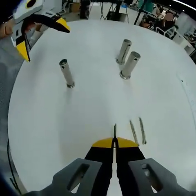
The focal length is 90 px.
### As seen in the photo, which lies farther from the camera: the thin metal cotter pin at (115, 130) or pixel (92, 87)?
pixel (92, 87)

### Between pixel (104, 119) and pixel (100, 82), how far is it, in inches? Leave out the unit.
3.0

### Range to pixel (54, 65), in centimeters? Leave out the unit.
19.4

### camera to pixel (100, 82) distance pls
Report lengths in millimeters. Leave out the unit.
178

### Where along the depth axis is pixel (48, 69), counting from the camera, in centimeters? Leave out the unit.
18.9

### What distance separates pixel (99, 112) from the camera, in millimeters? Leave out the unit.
153

